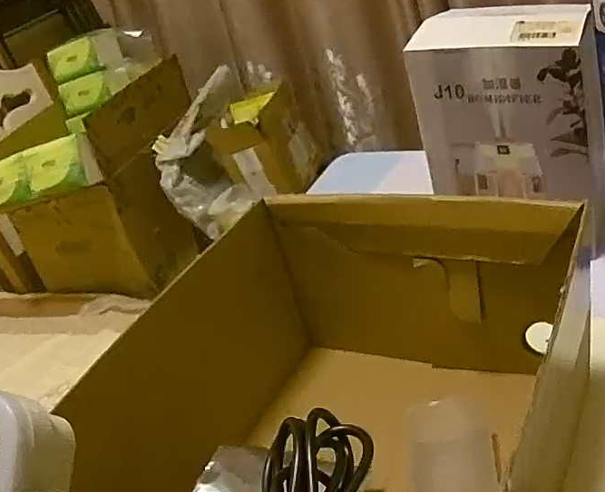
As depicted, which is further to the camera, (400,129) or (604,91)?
(400,129)

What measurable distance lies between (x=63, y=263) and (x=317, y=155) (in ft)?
1.793

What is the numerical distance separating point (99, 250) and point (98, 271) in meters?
0.056

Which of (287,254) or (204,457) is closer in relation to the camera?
(204,457)

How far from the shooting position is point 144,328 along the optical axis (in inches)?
14.20

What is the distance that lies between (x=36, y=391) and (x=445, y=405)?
2.897ft

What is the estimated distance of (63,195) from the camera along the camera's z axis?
1.178 m

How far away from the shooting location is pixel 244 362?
43.7 centimetres

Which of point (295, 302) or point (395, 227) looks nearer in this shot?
point (395, 227)

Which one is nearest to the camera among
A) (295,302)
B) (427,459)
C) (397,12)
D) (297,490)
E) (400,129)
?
(297,490)

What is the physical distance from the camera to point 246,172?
1.207 m

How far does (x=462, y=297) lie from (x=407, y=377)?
7.5 cm

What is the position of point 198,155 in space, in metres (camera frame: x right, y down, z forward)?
(-0.192, -0.172, 1.254)

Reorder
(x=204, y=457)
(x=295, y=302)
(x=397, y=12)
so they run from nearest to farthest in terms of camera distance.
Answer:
(x=204, y=457) < (x=295, y=302) < (x=397, y=12)

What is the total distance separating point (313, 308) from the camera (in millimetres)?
484

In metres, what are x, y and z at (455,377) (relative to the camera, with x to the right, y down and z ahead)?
(0.102, 0.085, 0.437)

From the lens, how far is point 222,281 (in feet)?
1.374

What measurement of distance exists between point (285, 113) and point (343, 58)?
0.536 meters

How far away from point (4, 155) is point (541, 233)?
3.861 ft

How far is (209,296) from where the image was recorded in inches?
16.03

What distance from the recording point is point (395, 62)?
1.665 metres

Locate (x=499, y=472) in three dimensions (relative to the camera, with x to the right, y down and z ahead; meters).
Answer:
(0.113, 0.125, 0.357)

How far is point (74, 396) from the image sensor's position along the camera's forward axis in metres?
0.315
